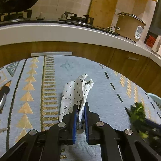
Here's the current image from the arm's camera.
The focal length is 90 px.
The distance of the patterned cloth near column 51, row 77 from point column 142, row 79 is about 800 millimetres.
The range from the camera to point column 46, row 63 is 250 millimetres.
Measured from the camera, the patterned cloth near column 51, row 77 is 215 millimetres away.
The range from the camera to the crumpled heart-print wrapper near column 76, row 89 is 148 millimetres.
